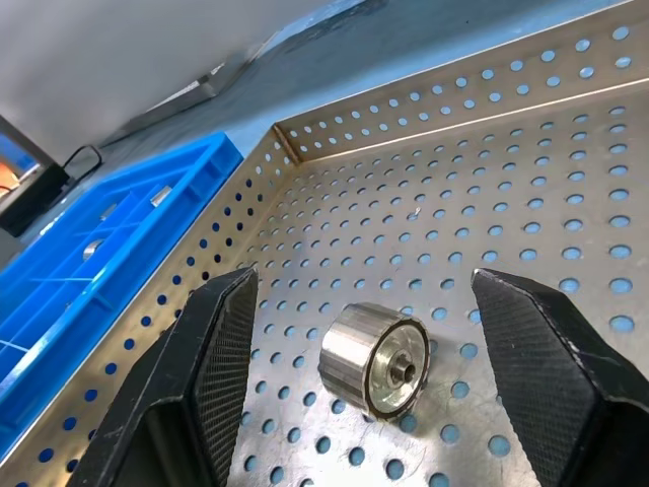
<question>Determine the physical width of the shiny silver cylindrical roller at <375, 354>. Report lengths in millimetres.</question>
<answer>Approx. 39 mm.</answer>
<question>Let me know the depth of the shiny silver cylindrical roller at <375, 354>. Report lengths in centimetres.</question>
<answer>Approx. 13.2 cm.</answer>
